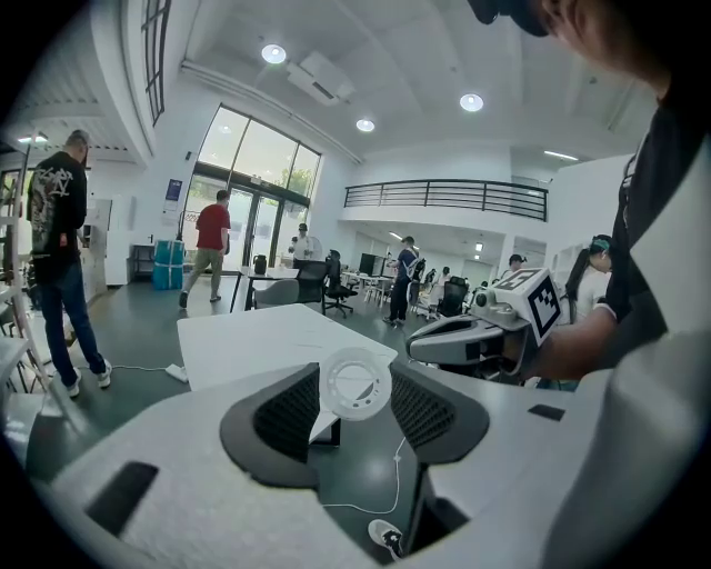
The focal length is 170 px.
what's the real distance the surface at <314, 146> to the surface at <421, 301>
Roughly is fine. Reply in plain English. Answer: Around 19 feet.
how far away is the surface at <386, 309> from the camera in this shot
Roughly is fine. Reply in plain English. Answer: That's 13 feet.
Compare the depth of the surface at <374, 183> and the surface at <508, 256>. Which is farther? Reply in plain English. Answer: Farther: the surface at <374, 183>
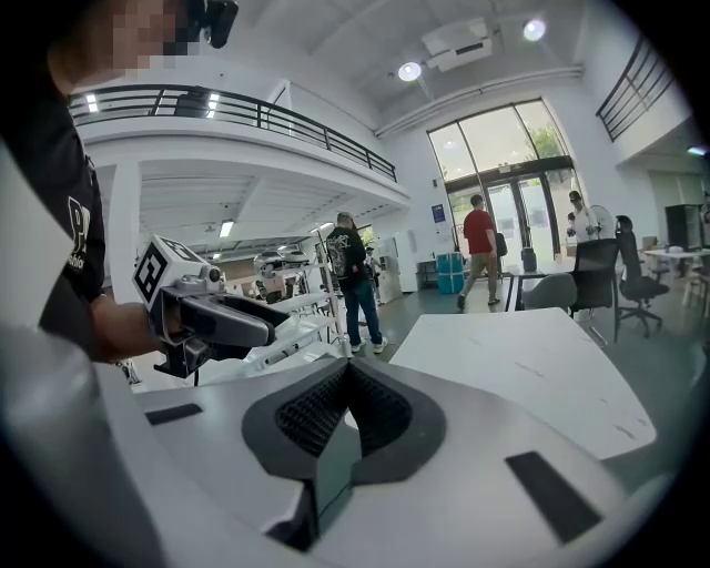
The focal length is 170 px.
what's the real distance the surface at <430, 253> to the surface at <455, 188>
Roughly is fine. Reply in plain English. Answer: Around 6 feet.
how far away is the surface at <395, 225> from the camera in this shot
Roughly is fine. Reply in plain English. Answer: That's 16 feet.
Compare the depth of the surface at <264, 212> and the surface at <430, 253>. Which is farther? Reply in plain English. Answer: Farther: the surface at <430, 253>
